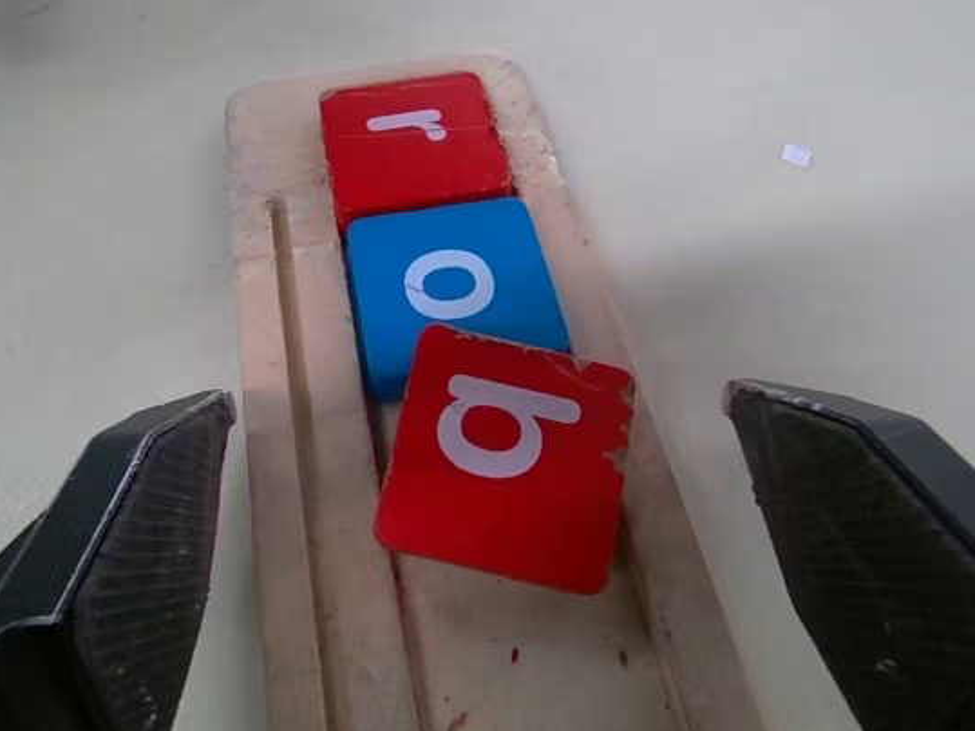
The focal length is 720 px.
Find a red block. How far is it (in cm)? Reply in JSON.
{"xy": [501, 484], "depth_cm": 9.4}
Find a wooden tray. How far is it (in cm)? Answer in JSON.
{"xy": [435, 684], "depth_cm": 9.2}
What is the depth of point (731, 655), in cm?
9.2
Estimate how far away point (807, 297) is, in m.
0.12
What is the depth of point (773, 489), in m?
0.09
